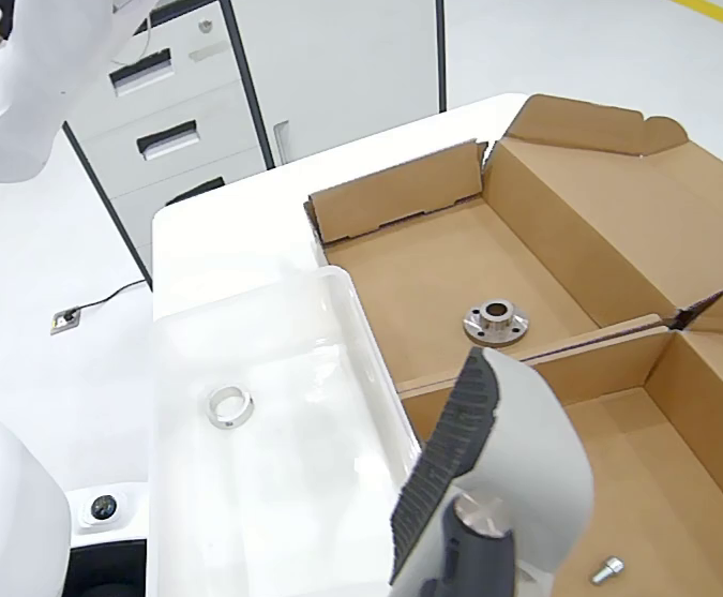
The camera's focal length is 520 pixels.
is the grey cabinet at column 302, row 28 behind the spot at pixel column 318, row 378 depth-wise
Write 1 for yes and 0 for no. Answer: 1
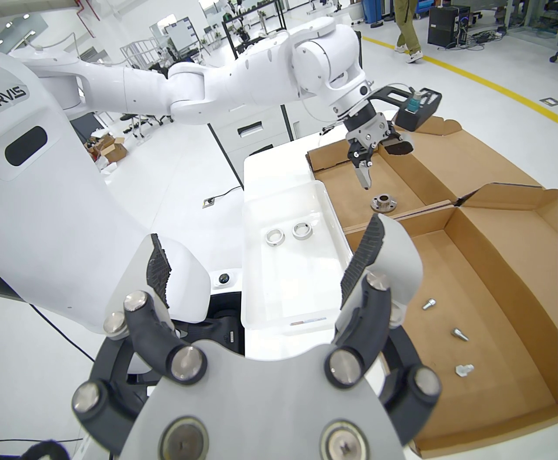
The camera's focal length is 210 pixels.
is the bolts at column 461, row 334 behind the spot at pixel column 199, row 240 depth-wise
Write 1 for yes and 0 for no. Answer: 0
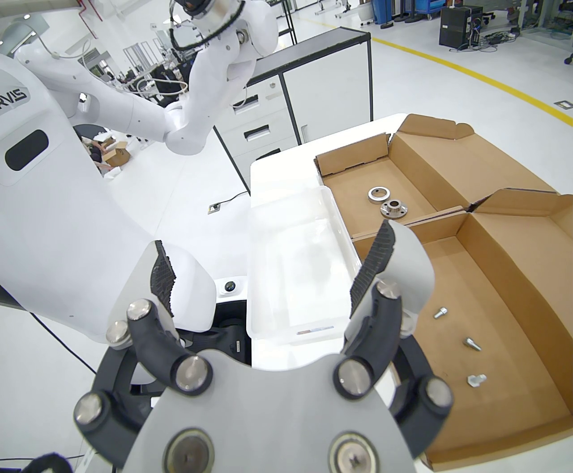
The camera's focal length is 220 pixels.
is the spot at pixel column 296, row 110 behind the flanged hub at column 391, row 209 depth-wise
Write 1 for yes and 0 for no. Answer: 1
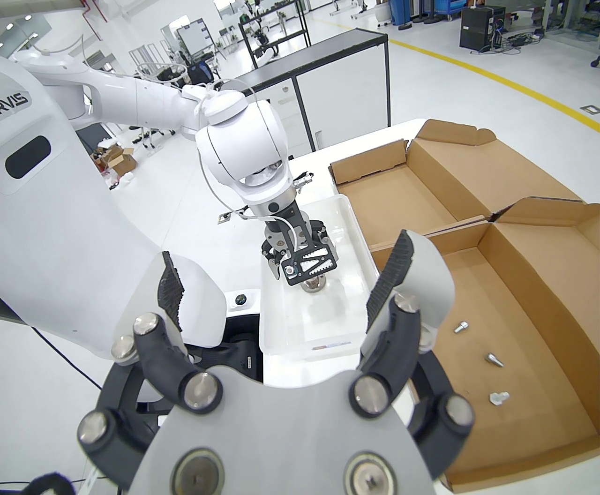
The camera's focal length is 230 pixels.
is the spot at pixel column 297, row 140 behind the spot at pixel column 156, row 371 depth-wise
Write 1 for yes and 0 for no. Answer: 1
